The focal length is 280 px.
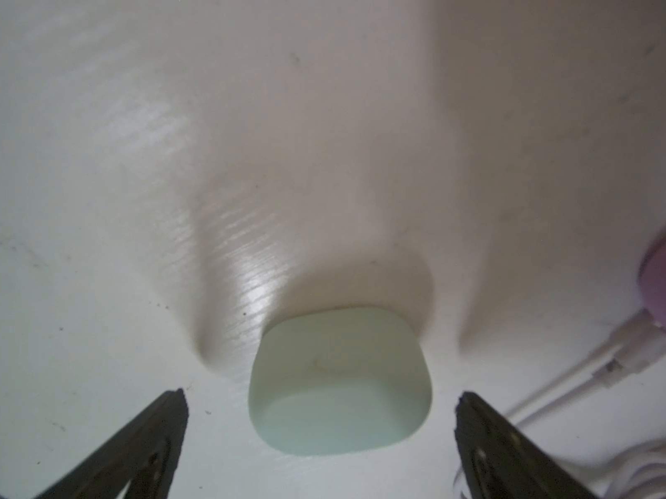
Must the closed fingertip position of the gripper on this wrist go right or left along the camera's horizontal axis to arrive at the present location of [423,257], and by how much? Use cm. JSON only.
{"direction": "right", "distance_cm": 3.3}

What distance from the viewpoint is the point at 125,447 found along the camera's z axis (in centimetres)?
6.7

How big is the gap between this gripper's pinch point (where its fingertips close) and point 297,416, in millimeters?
16

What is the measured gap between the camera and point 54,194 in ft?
0.244

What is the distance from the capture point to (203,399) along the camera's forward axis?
0.115 m

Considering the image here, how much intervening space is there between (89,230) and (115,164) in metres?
0.023

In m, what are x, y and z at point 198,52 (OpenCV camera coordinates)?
(-0.031, -0.043, 0.063)

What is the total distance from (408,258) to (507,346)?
57 millimetres

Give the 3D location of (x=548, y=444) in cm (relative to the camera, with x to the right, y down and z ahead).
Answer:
(10.5, 9.0, 14.2)

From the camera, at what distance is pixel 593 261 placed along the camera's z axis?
0.316ft

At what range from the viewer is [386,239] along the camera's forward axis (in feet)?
0.289

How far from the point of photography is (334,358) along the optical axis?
0.082 metres

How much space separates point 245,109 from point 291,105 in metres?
0.012

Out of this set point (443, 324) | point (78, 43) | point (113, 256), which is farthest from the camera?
point (443, 324)

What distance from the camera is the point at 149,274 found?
0.088m

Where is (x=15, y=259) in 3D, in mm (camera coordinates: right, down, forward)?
(-99, 3, 82)

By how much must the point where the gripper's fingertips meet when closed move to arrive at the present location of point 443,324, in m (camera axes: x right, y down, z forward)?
(0.045, -0.025, 0.009)

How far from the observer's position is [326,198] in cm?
8.1

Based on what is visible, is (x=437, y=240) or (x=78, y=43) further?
(x=437, y=240)

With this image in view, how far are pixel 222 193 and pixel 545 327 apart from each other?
12.2cm

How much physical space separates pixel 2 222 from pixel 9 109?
0.032 meters

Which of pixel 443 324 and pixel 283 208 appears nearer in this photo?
pixel 283 208

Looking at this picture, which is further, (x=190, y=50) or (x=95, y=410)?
(x=95, y=410)

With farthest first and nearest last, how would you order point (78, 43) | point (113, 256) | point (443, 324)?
point (443, 324)
point (113, 256)
point (78, 43)

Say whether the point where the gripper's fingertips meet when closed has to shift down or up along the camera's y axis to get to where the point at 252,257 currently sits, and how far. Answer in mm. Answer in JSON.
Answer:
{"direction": "up", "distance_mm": 48}

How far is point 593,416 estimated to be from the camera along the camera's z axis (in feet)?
0.439

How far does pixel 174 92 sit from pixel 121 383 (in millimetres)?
107
